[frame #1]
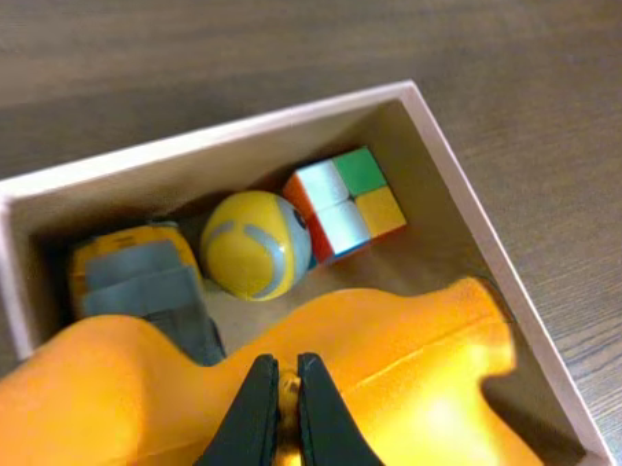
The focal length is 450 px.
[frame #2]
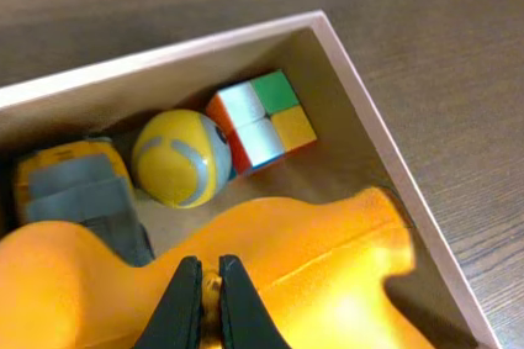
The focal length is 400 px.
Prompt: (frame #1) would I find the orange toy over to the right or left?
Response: Left

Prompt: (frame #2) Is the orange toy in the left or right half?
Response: Left

